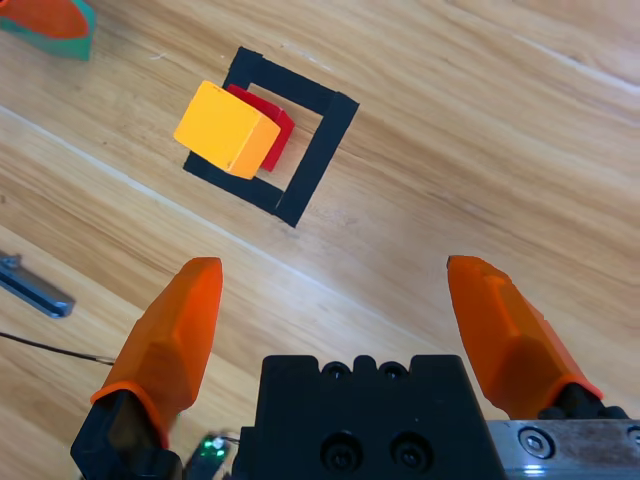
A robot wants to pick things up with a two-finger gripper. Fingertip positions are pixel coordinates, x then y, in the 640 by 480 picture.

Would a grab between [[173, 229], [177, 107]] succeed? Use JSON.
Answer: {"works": false, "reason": "slips"}

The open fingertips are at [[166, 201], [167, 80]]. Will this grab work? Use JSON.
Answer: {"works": false, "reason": "misses"}

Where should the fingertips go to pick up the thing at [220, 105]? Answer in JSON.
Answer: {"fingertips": [[207, 175], [259, 96]]}

